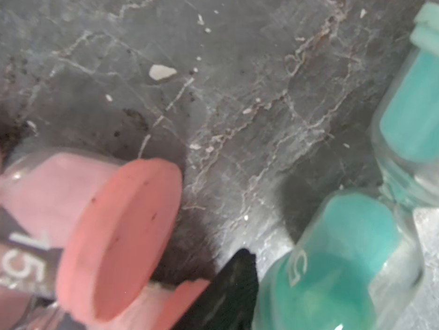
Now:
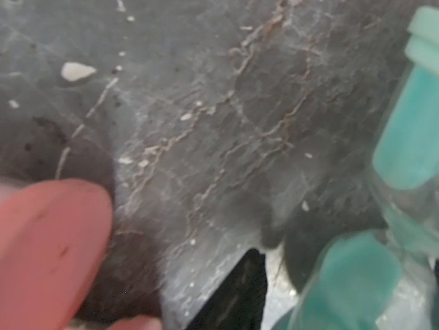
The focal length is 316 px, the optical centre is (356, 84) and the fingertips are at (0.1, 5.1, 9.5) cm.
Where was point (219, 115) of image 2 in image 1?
[274, 110]
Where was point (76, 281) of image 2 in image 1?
[157, 243]
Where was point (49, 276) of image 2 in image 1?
[145, 234]
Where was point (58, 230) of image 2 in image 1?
[153, 197]
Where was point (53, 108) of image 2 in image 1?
[140, 102]
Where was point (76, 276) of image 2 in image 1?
[158, 238]
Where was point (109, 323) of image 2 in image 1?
[177, 284]
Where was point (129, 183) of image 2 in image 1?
[196, 165]
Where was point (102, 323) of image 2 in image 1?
[171, 284]
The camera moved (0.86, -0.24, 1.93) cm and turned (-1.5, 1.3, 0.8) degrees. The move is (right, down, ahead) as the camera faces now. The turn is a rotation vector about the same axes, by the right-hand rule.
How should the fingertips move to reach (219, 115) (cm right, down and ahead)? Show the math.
Same point in image 1: (274, 110)
Lens distortion: small
Without the rotation = (274, 110) rotated by (1.5, -1.3, -0.8) degrees = (267, 103)
Disparity in x = 267 - 219 = 48 px
Pixels from centre = 267 - 356 = -89 px
Depth = (focal length * move right - pixels from centre * move ahead) / disparity = (316 * 0.86 - (-89) * 1.93) / 48 = (271.76 - (-171.77)) / 48 = 443.53 / 48 = 9.2 cm
Right of the camera = (x - centre x) * depth / focal length = (219 - 356) * 9.2 / 316 = -4.0 cm
Down from the camera = (y - centre y) * depth / focal length = (115 - 84) * 9.2 / 316 = 0.9 cm
Offset = (right, down, depth) - fingertips = (-4.0, 0.9, 9.2) - (0.1, 5.1, 9.5) = (-4.1, -4.2, -0.3) cm
Is that point where the fingertips would close? no
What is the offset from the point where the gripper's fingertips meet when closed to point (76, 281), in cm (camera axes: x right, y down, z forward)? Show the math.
Same point in image 1: (157, 243)
Lens distortion: small
Without the rotation = (157, 243) rotated by (1.5, -1.3, -0.8) degrees = (152, 238)
Disparity in x = 152 - 76 = 76 px
Pixels from centre = 152 - 356 = -204 px
Depth = (focal length * move right - pixels from centre * move ahead) / disparity = (316 * 0.86 - (-204) * 1.93) / 76 = (271.76 - (-393.72)) / 76 = 665.48 / 76 = 8.8 cm
Right of the camera ≈ -7.8 cm
Down from the camera ≈ 5.1 cm
Offset = (right, down, depth) - fingertips = (-7.8, 5.1, 8.8) - (0.1, 5.1, 9.5) = (-7.9, 0.0, -0.7) cm
Is that point where the fingertips would close? no
